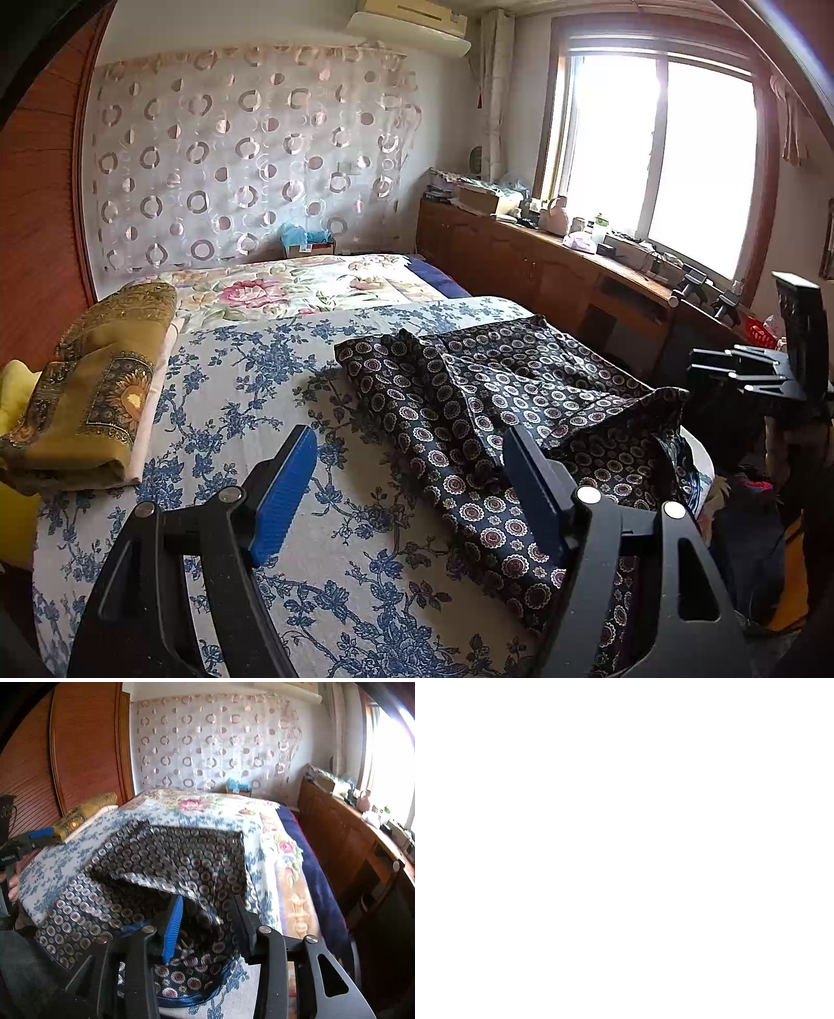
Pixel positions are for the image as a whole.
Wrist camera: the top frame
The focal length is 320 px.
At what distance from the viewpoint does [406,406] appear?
247mm

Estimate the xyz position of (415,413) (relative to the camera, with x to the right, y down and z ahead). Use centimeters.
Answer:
(0.6, 4.5, 24.3)

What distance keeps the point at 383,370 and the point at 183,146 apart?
1.893 m

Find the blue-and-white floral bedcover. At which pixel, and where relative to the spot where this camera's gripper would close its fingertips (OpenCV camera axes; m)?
[251, 376], offset (-0.153, -0.012, 0.161)

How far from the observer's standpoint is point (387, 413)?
0.248m

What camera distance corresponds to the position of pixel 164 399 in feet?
0.786

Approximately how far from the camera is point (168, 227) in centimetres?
137.7

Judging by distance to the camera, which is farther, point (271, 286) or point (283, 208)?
point (283, 208)

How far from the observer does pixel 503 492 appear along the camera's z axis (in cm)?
18.9

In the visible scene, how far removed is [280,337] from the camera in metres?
0.355

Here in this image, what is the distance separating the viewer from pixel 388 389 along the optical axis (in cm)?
25.8

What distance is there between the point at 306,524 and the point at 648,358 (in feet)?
5.319

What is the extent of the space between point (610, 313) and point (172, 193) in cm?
232.7

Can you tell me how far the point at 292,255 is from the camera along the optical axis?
5.467ft

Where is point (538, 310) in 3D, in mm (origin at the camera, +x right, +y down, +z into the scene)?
(662, -215, 1540)

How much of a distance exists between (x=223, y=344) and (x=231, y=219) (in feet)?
5.456

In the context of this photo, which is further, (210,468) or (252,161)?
(252,161)

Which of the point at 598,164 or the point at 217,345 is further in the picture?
the point at 598,164
